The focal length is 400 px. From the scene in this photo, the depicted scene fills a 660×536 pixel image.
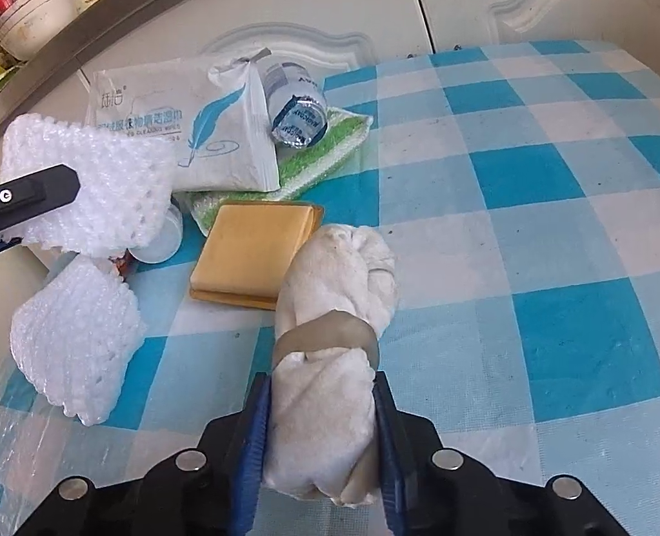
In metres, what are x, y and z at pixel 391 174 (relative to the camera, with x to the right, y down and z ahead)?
(0.037, -0.057, 0.235)

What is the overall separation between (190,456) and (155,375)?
126 mm

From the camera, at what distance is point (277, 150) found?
0.798 ft

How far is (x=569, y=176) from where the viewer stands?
18.8 centimetres

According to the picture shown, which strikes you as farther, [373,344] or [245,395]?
[245,395]

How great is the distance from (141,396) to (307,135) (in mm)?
172

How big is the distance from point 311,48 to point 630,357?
407mm

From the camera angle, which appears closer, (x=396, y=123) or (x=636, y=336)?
(x=636, y=336)

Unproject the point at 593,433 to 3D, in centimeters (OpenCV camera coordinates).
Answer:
(8.9, 5.4, 10.3)

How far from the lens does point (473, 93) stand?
28.2 cm

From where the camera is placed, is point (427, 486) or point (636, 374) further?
point (636, 374)

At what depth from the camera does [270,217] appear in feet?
0.682

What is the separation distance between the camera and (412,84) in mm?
324

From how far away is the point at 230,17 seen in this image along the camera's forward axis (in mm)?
361

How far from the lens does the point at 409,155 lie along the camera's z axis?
245 millimetres

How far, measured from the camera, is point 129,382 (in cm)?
18.6

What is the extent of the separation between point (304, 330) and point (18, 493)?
21.1 cm

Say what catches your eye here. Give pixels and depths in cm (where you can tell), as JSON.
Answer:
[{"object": "green-and-white cloth", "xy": [329, 148], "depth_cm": 23.7}, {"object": "table", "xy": [612, 245], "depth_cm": 14.9}, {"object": "foam net", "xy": [83, 206]}, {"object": "wipes pack", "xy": [207, 129], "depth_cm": 21.8}]
